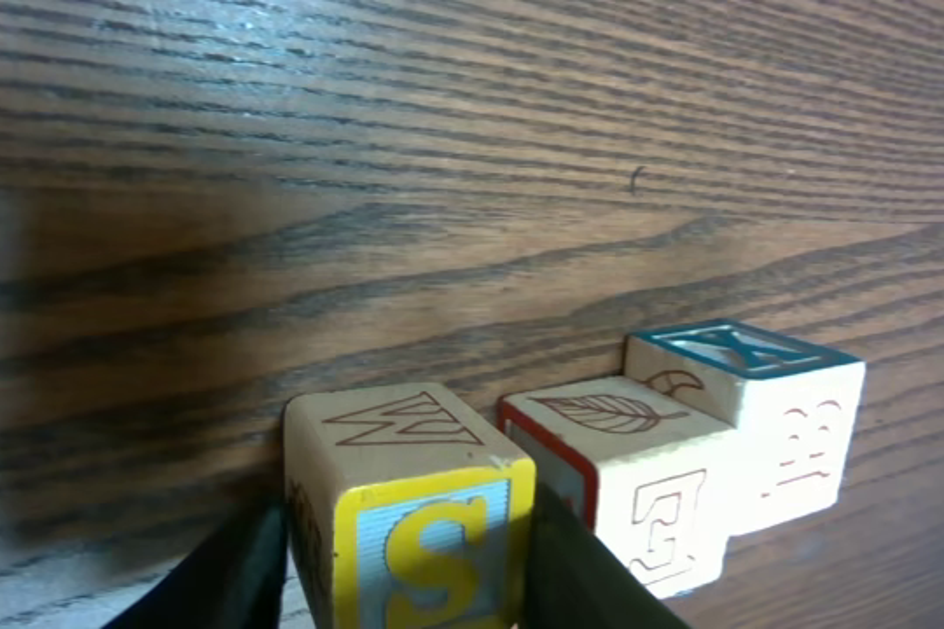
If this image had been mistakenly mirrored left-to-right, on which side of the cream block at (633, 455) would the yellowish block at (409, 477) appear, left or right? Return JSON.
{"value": "right"}

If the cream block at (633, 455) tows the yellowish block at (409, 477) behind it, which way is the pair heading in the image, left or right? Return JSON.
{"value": "right"}

